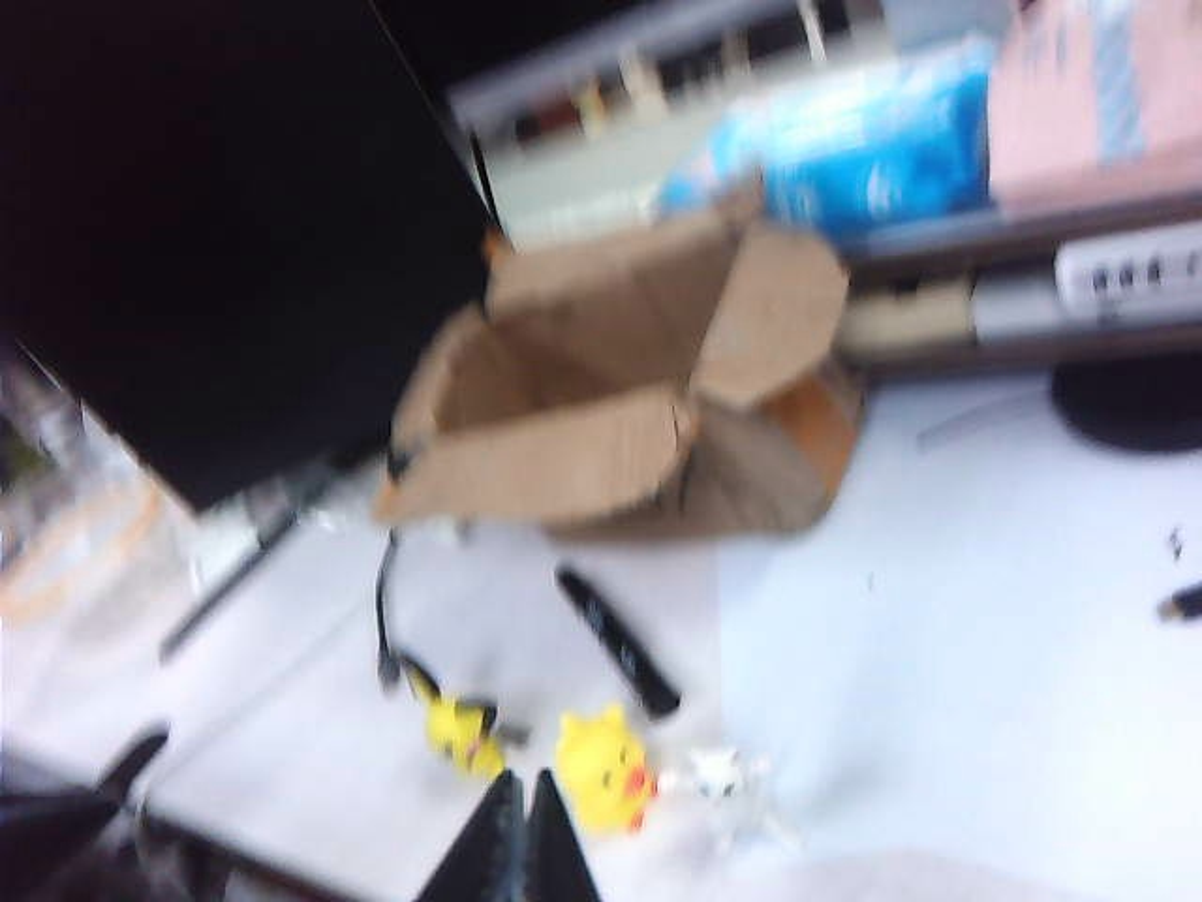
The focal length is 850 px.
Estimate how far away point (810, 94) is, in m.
0.554
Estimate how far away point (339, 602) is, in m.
0.638
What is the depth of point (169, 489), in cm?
72.2
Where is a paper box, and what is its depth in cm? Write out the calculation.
Pixel: (673, 339)
Endpoints: (417, 370), (840, 370)
Size in pixels = 840 - 417 = 423 px
Real size ≈ 26.0 cm
Depth = focal length · real size / size in pixels = 850 · 26.0 / 423 = 52.2 cm
